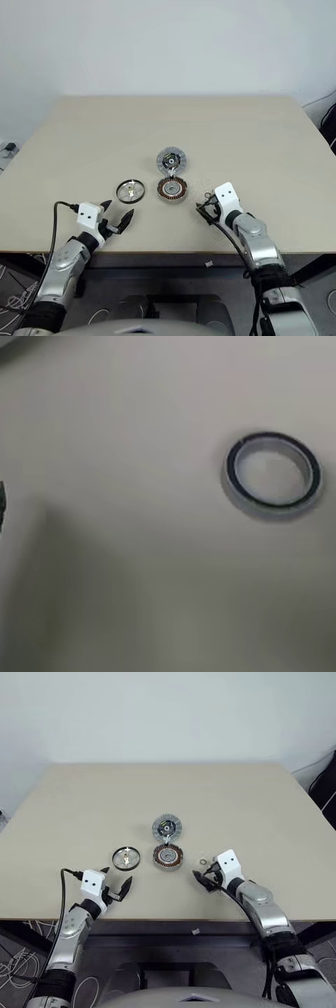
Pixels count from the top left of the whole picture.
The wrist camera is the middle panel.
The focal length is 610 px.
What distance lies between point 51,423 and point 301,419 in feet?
0.17

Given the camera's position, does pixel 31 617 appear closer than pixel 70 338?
Yes

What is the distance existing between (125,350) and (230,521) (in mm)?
48

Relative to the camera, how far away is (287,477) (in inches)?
4.81

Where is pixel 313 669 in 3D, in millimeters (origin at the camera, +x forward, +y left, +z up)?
(102, -24, -27)

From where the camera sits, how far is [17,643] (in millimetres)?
103

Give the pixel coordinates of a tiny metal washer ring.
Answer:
(274,475)

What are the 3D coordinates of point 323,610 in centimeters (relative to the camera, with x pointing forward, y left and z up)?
(10.8, -2.7, -1.8)

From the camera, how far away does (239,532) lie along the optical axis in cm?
11.5

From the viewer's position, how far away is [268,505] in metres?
0.12

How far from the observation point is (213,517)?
11.7 cm

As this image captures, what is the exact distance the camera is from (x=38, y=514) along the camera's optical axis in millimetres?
114

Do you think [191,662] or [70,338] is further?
[70,338]

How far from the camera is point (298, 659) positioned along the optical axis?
0.10m

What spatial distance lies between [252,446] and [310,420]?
15mm

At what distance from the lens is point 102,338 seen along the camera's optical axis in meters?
0.14
